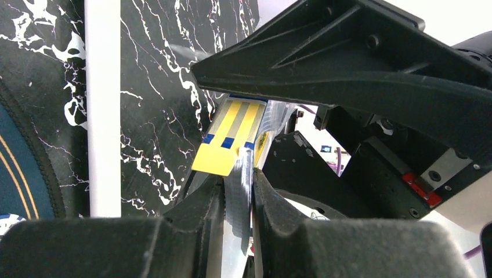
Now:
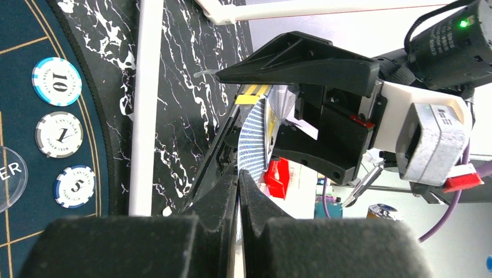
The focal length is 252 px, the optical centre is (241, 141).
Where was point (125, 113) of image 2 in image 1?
[75, 123]
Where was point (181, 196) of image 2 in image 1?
[167, 202]
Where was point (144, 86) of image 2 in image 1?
[98, 86]
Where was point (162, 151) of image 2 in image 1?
[139, 158]
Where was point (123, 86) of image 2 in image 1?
[67, 86]
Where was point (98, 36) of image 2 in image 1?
[9, 13]
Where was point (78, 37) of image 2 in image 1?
out of view
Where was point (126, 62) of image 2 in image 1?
[69, 49]
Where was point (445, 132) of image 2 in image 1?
out of view
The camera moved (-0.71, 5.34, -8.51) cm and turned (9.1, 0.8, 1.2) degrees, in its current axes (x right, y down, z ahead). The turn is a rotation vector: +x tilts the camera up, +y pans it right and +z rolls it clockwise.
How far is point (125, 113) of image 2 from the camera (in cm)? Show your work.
Same point in image 1: (75, 123)
Lens distortion: small
Without the rotation = (75, 123) rotated by (-9.1, -0.8, -1.2) degrees = (70, 167)
Parallax in x = 70 - 125 = -55 px
Pixels from centre = 70 - 241 = -171 px
Depth = (focal length * move right - pixels from centre * move ahead) / parallax = (252 * (-0.71) - (-171) * (-8.51)) / (-55) = (-178.92 - 1455.21) / (-55) = -1634.13 / (-55) = 29.7 cm
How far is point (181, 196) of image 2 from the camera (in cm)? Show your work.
Same point in image 1: (167, 202)
Lens distortion: small
Without the rotation = (167, 202) rotated by (-9.1, -0.8, -1.2) degrees = (161, 249)
Parallax in y = 249 - 196 = 53 px
Pixels from centre = 249 - 141 = 108 px
Depth = (focal length * move down - pixels from centre * move ahead) / parallax = (252 * 5.34 - 108 * (-8.51)) / 53 = (1345.68 - (-919.08)) / 53 = 2264.76 / 53 = 42.7 cm
